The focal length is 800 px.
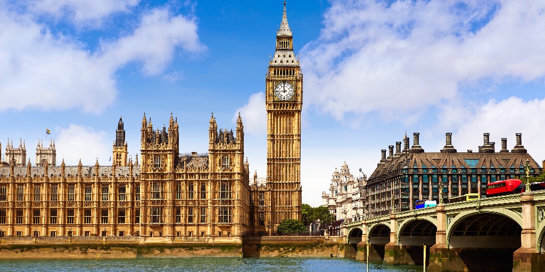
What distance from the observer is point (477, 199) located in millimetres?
79750

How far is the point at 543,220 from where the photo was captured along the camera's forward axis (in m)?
65.5

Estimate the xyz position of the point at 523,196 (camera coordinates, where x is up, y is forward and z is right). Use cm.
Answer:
(-512, 6694, 2108)

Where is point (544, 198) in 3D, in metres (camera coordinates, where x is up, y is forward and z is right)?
(-5.08, 64.19, 21.93)

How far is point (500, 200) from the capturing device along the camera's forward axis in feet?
239

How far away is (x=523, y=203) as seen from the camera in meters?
67.2

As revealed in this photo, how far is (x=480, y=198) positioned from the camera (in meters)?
79.5

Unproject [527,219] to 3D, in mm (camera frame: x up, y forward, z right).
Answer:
(-7024, 67188, 21476)

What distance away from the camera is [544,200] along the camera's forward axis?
64.2m

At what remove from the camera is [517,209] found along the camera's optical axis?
70375mm

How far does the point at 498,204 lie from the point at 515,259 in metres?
6.88

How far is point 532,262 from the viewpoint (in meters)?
65.8

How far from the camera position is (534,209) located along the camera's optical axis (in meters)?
66.7

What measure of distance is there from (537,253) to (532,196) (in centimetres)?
472
